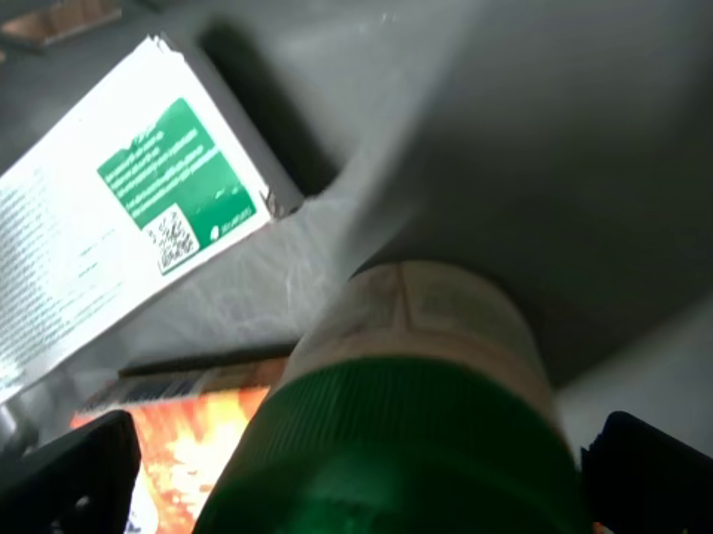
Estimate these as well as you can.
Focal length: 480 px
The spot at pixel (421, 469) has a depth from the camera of 0.064 m.
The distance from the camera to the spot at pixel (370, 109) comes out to 0.128 m.
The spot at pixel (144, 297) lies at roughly 0.132 m from the camera.
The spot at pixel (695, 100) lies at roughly 0.114 m from the camera.
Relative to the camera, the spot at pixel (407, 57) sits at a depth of 0.123 m.
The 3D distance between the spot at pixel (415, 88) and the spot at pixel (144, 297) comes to 0.092 m.
